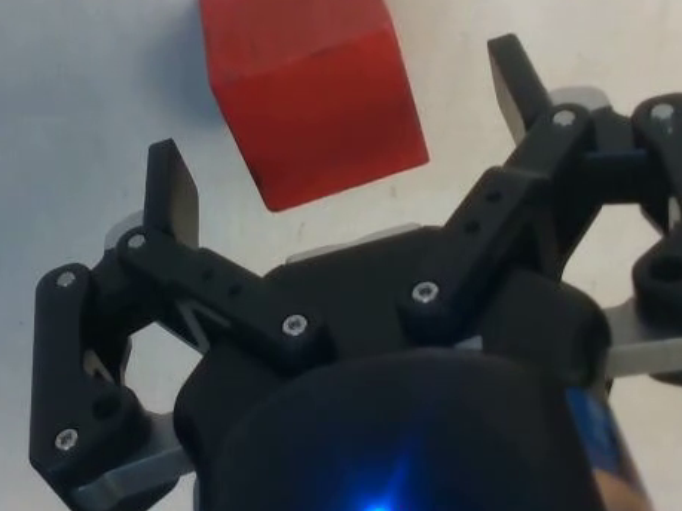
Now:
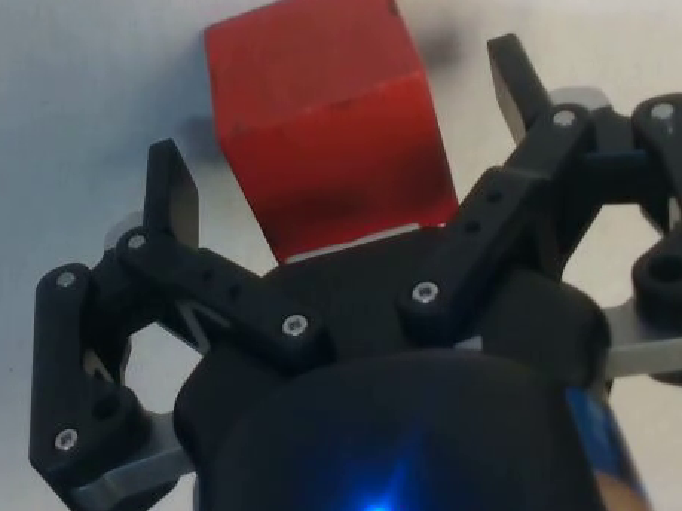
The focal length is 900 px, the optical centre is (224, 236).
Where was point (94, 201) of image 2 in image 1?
[98, 157]
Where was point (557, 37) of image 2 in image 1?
[518, 4]
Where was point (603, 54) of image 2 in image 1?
[560, 20]
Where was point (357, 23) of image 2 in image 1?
out of view
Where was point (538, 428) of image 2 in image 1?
on the gripper
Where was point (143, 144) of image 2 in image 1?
[143, 103]
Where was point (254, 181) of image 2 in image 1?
[244, 126]
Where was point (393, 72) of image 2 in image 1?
[365, 25]
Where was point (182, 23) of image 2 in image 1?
out of view
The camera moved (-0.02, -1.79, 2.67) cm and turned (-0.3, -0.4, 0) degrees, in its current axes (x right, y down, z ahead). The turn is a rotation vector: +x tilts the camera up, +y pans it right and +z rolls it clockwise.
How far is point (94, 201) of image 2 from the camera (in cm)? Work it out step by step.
Same point in image 1: (98, 157)
Lens distortion: small
Corrected for the turn = (98, 157) rotated by (0.3, 0.4, 0) degrees = (104, 152)
Disparity in y = 152 - 201 = -49 px
Pixels from centre = 152 - 236 = -84 px
Depth = (focal length × move down - pixels from centre × move ahead) / disparity = (900 × (-1.79) - (-84) × 2.67) / (-49) = (-1611 - (-224.28)) / (-49) = -1386.72 / (-49) = 28.3 cm
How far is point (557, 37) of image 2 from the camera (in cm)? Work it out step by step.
Same point in image 1: (518, 4)
Lens distortion: small
Corrected for the turn = (518, 4) rotated by (0.3, 0.4, 0) degrees = (525, -2)
Disparity in y = -2 - 37 = -39 px
Pixels from centre = -2 - 236 = -238 px
Depth = (focal length × move down - pixels from centre × move ahead) / disparity = (900 × (-1.79) - (-238) × 2.67) / (-39) = (-1611 - (-635.46)) / (-39) = -975.54 / (-39) = 25.0 cm
